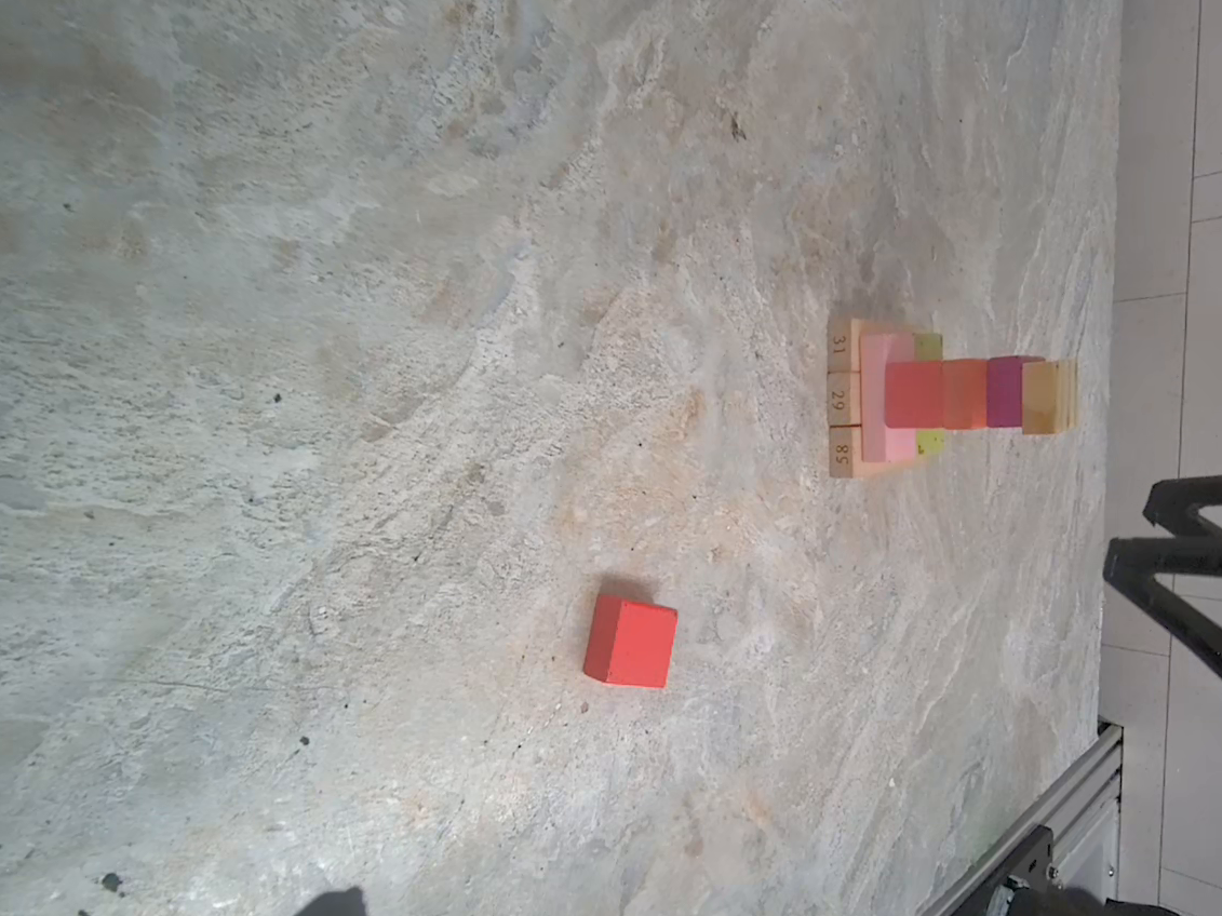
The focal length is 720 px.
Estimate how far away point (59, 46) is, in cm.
16.4
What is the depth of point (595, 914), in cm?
28.9
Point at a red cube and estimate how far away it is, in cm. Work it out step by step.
Position in the image: (634, 629)
Opposite edges: (590, 635), (671, 651)
Size in pixels = sqrt((671 - 590)^2 + (651 - 635)^2) = 83 px
Physical size ≈ 3.2 cm
Distance = focal length * physical size / size in pixels = 720 * 3.2 / 83 = 27.8 cm
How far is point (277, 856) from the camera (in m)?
0.206
